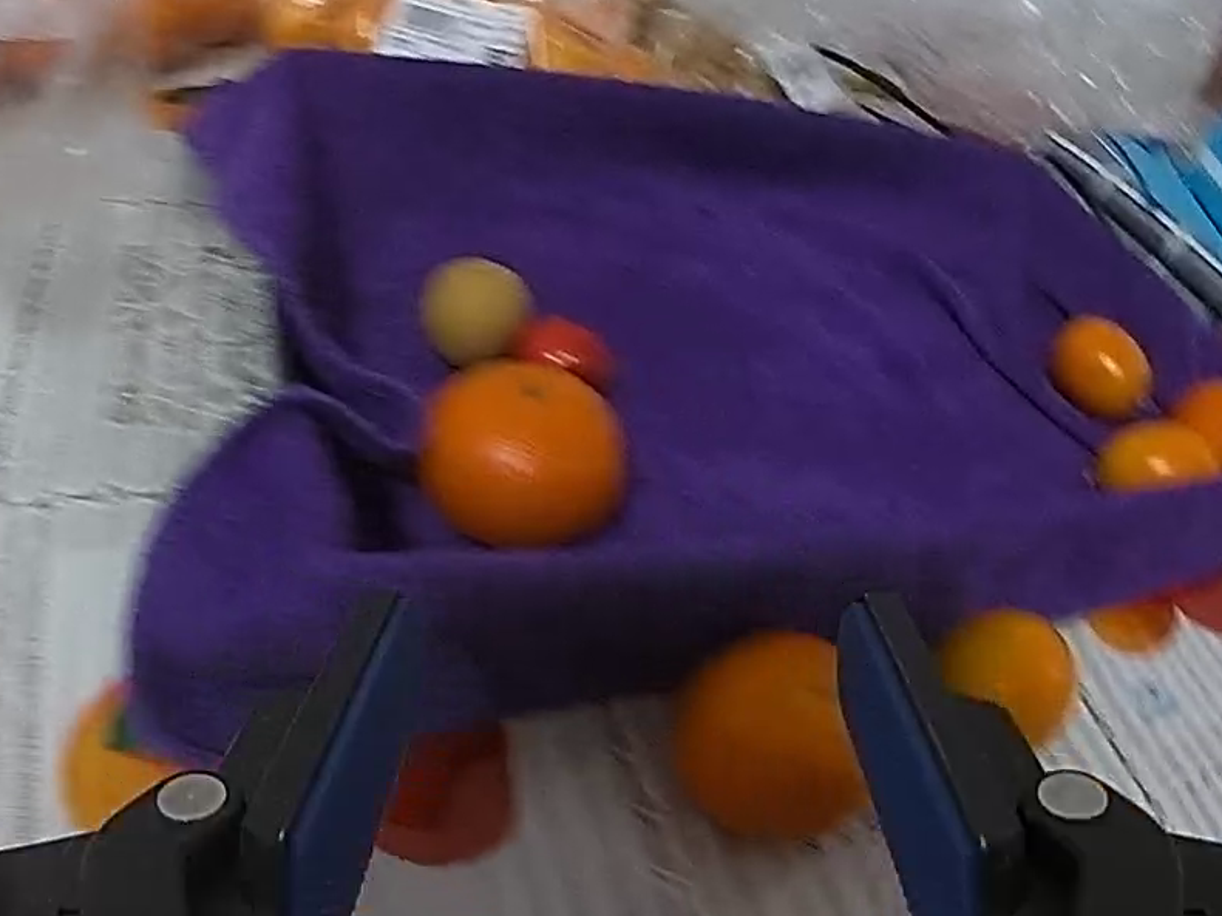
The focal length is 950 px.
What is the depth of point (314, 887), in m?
0.071
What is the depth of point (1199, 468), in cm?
25.2
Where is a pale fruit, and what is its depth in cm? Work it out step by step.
Location: (473, 308)
Edge pixels: (424, 326), (528, 290)
Apparent size = √((528 - 424)² + (326 - 290)²) = 110 px
Physical size ≈ 2.7 cm
Depth = focal length × physical size / apparent size = 950 × 2.7 / 110 = 23.3 cm
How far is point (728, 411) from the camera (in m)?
0.254
